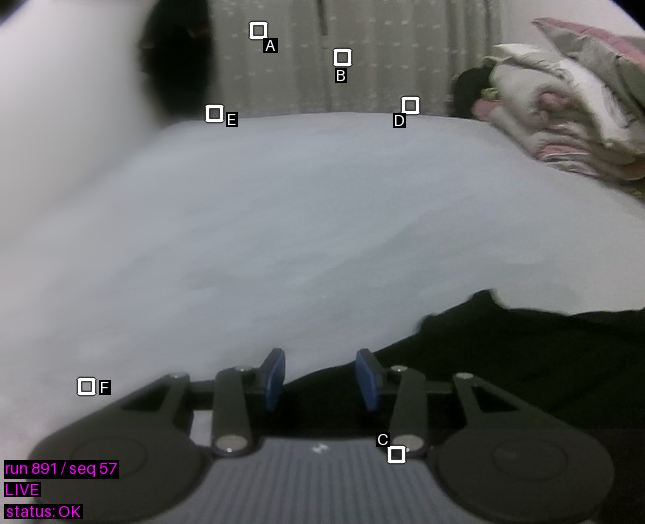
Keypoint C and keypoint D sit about 2.40 m from each other.
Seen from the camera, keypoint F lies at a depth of 0.20 m.
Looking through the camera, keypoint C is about 0.06 m away.
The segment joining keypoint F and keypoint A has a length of 2.47 m.
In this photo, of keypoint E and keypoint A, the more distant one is keypoint E.
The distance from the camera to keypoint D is 1.91 m.
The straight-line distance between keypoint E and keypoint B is 1.12 m.
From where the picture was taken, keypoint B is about 1.75 m away.
